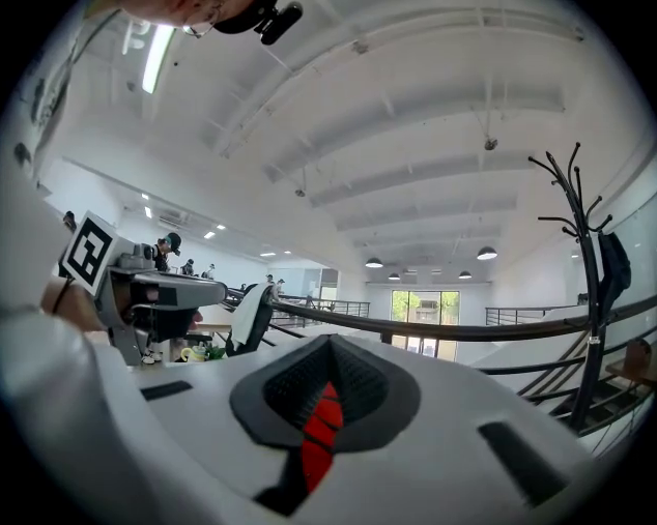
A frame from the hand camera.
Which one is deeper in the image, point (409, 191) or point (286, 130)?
point (409, 191)
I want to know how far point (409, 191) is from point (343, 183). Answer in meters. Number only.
1.66
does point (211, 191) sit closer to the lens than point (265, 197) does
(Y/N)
Y
